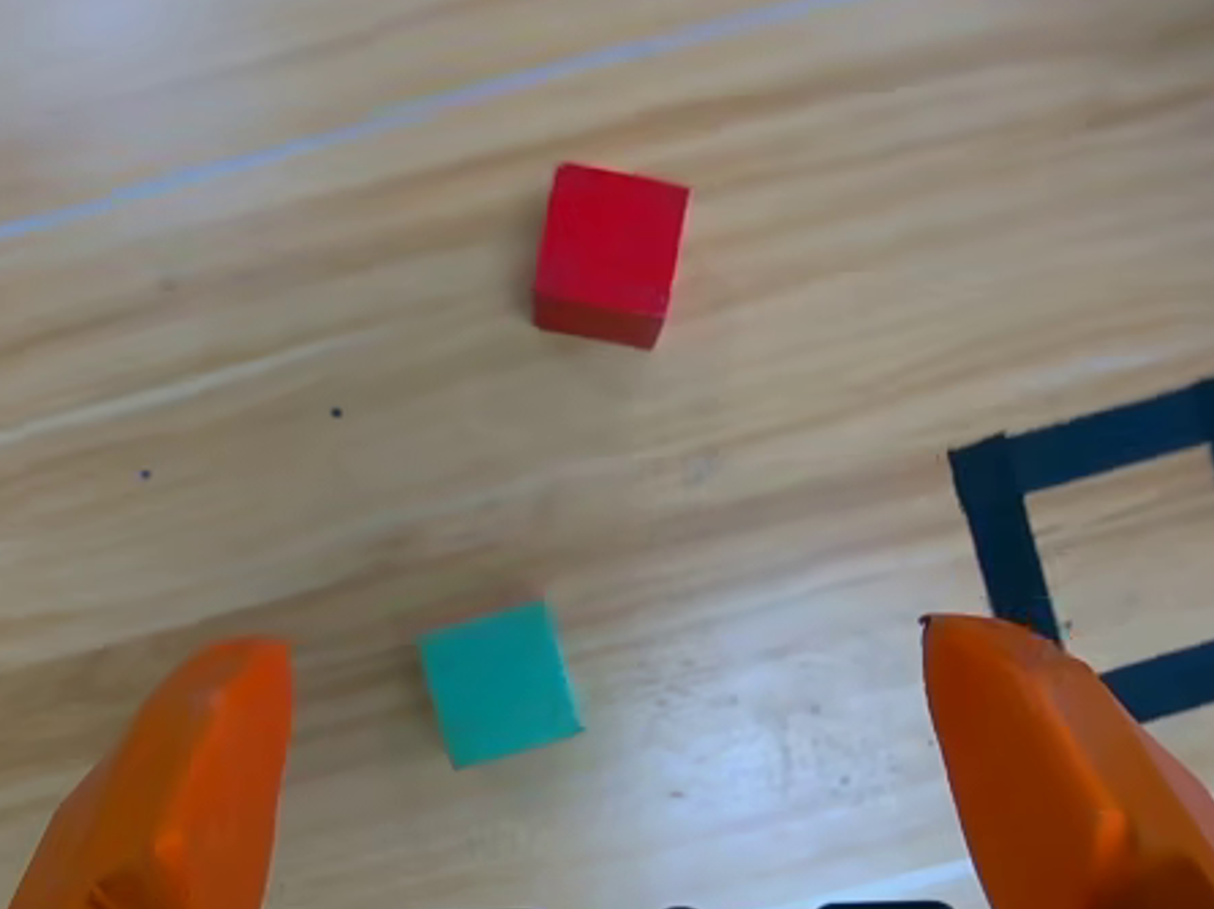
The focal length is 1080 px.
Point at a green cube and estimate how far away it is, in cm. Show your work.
Position in the image: (499, 681)
Edges: (481, 619), (519, 752)
Apparent size = √((519 - 481)² + (752 - 619)²) = 138 px
Real size ≈ 4.0 cm
Depth = focal length × real size / apparent size = 1080 × 4.0 / 138 = 31.3 cm
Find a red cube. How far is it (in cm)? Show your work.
Position in the image: (608, 251)
Edges: (591, 340), (623, 171)
Apparent size = √((623 - 591)² + (340 - 171)²) = 172 px
Real size ≈ 5.1 cm
Depth = focal length × real size / apparent size = 1080 × 5.1 / 172 = 32.0 cm
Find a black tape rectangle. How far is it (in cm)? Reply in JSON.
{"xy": [1111, 436], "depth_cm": 34.6}
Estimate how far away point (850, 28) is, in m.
0.346
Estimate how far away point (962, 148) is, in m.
0.346
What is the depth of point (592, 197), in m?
0.310
